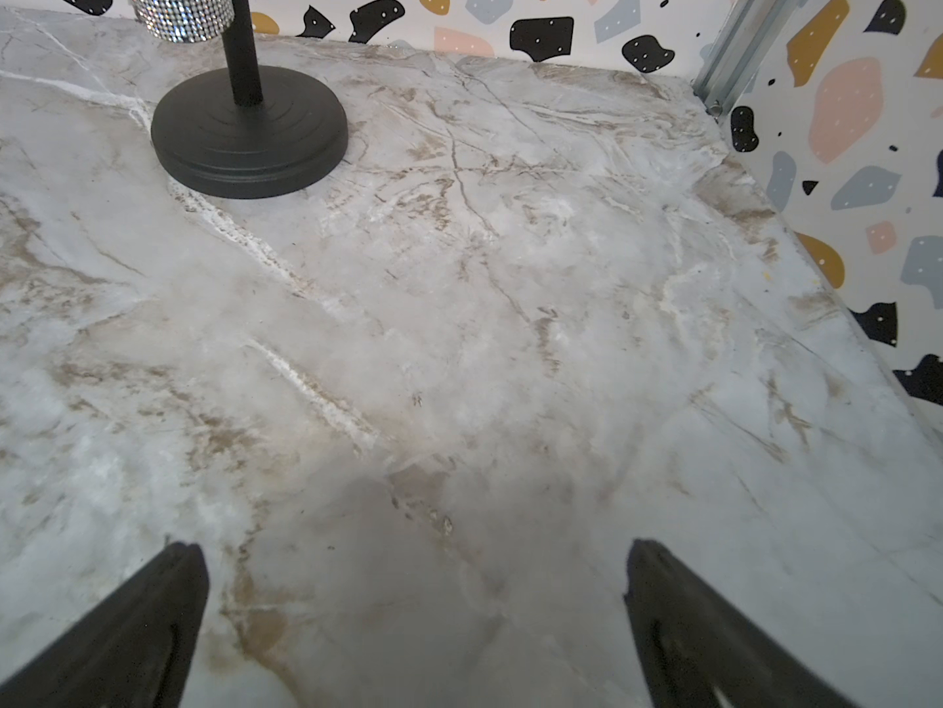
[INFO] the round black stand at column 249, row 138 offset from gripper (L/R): left: 0.09m
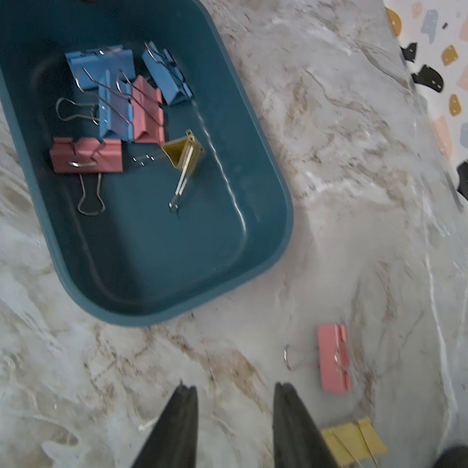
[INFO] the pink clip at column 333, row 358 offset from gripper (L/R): right: 0.08m
